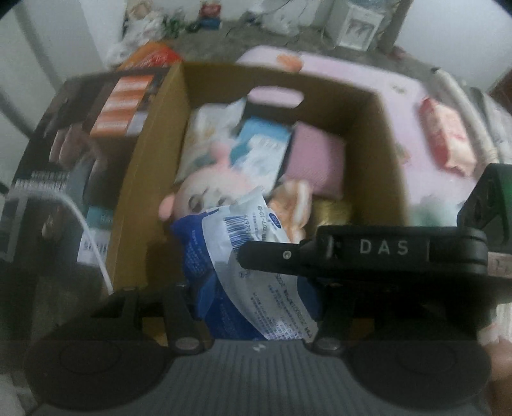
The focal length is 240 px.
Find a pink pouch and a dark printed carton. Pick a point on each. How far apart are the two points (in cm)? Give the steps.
Pink pouch: pixel (315, 160), depth ≈ 32.6 cm
Dark printed carton: pixel (80, 134), depth ≈ 38.9 cm
Difference in the image plane ≈ 47.5 cm
Depth difference = 38.9 - 32.6 = 6.3 cm
Distance = √(difference in the image plane² + depth difference²) = √(47.5² + 6.3²) = 47.9 cm
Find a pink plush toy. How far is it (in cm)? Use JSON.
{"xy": [202, 195], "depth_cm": 24.3}
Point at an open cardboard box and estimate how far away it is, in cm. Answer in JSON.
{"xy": [147, 166], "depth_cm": 22.6}
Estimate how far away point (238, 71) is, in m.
0.274
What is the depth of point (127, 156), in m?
0.381
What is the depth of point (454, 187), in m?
0.385
